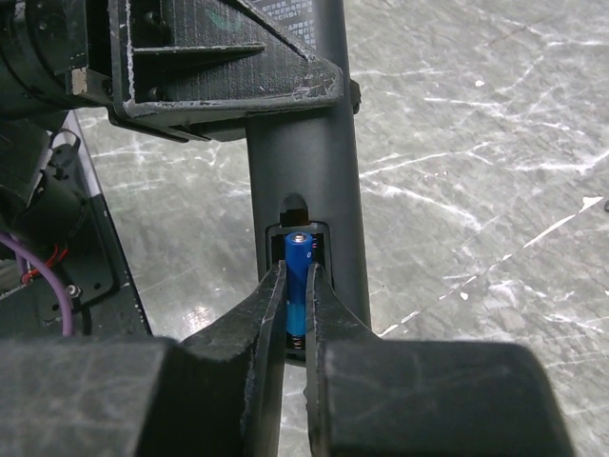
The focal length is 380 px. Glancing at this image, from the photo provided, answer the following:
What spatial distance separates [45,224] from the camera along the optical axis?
13.29 inches

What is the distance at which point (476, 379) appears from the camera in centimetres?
3.2

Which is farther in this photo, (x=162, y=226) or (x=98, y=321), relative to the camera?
(x=162, y=226)

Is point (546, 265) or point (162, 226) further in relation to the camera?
point (162, 226)

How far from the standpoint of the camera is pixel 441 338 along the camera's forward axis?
0.313 metres

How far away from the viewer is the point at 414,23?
0.486 m

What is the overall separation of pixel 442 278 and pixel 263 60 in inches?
10.23

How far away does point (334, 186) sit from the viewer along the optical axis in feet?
0.473

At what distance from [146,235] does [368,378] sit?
1.260 feet

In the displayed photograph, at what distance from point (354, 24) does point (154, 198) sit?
34.1 cm

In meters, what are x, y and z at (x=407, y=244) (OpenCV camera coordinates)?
(0.090, 0.017, 0.352)

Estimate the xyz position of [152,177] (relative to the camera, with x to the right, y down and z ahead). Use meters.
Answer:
(-0.173, -0.053, 0.407)

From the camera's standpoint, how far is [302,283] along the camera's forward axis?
141 millimetres

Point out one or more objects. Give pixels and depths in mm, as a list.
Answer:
- blue battery [298, 255]: 139 mm

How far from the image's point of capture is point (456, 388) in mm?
31

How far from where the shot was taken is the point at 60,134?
0.438 m

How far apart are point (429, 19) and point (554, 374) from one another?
0.553 m

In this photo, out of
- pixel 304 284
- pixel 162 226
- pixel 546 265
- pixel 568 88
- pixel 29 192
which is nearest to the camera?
pixel 304 284
